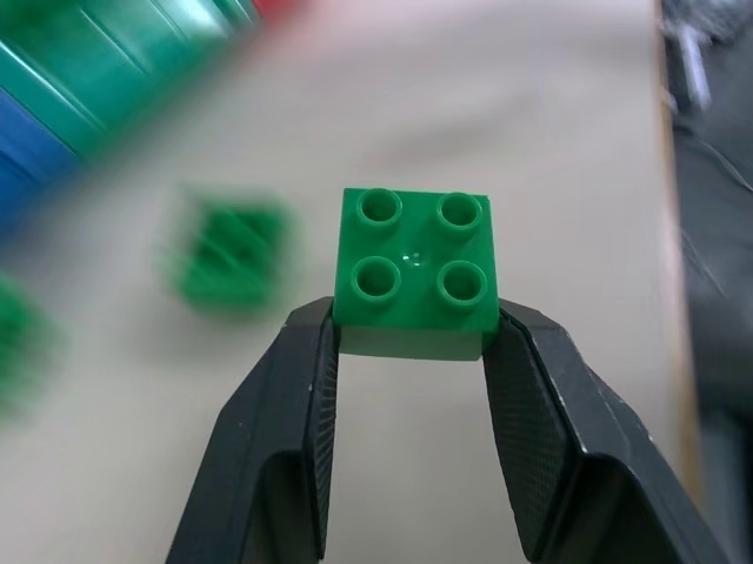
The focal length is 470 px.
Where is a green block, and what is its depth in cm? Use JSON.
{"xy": [417, 276], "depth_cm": 9.1}
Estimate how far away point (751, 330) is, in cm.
15.0
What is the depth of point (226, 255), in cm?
15.2
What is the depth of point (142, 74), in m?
0.182
